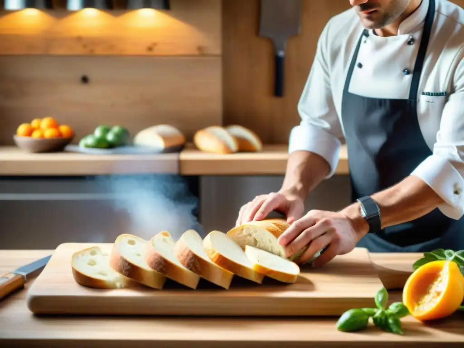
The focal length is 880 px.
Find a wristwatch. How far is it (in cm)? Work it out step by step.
Location: (370, 213)
Endpoints: (364, 196), (377, 231)
Size in the image = √((377 - 364)² + (231 - 196)²) = 37 px
Physical size ≈ 7.1 cm
Depth = focal length · physical size / size in the image = 880 · 7.1 / 37 = 168.9 cm
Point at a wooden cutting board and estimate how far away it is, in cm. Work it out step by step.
Location: (210, 298)
Endpoints: (30, 293), (380, 287)
Size in the image = √((380 - 30)² + (293 - 287)²) = 350 px
Physical size ≈ 57.7 cm
Depth = focal length · physical size / size in the image = 880 · 57.7 / 350 = 145.1 cm
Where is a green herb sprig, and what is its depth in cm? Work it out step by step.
Location: (376, 314)
Endpoints: (337, 322), (408, 311)
Size in the image = √((408 - 337)² + (322 - 311)²) = 72 px
Physical size ≈ 11.3 cm
Depth = focal length · physical size / size in the image = 880 · 11.3 / 72 = 138.1 cm
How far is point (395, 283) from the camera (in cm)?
158.2
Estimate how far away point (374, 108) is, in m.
2.020
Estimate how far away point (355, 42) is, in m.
2.060
